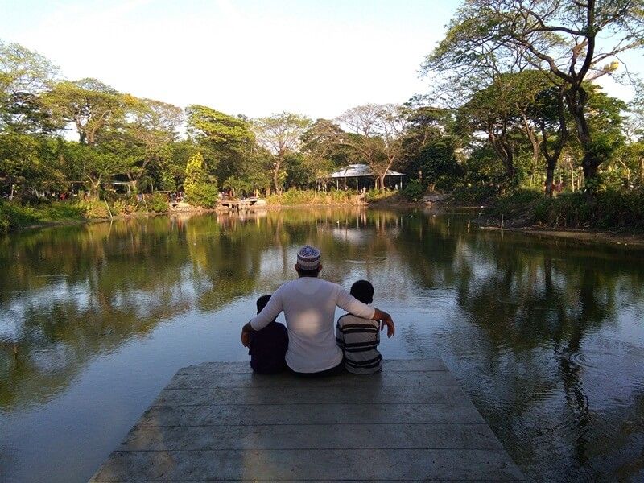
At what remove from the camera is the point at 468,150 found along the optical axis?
4347 centimetres

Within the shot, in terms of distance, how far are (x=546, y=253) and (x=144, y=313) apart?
32.0 ft

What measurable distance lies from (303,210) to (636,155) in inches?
956

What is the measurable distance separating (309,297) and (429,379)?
1031 mm

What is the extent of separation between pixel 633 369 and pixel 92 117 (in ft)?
118

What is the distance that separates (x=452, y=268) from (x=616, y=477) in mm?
7742

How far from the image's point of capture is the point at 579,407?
401cm

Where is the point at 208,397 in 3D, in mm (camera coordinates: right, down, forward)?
(-748, 1023, 3150)

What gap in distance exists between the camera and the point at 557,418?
12.6ft

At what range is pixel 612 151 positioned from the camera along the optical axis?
15266 mm

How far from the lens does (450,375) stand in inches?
135

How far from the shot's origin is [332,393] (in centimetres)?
307

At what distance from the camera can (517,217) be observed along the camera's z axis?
1989 centimetres

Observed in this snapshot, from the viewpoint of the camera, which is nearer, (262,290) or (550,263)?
(262,290)

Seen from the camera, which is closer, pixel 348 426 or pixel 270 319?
pixel 348 426

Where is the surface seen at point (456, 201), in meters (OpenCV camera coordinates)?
(10.52, -3.13, 37.62)

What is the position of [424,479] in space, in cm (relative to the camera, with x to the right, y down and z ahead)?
(47, 110, 221)

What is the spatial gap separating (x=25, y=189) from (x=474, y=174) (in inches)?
1256

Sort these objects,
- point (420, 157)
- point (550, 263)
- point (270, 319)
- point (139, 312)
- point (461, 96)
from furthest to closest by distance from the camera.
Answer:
point (420, 157), point (461, 96), point (550, 263), point (139, 312), point (270, 319)

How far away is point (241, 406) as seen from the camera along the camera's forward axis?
2969 mm

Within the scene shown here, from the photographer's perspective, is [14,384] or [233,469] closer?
[233,469]

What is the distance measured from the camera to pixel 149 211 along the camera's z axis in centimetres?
3622

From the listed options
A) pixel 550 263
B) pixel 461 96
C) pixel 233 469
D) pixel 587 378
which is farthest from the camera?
pixel 461 96
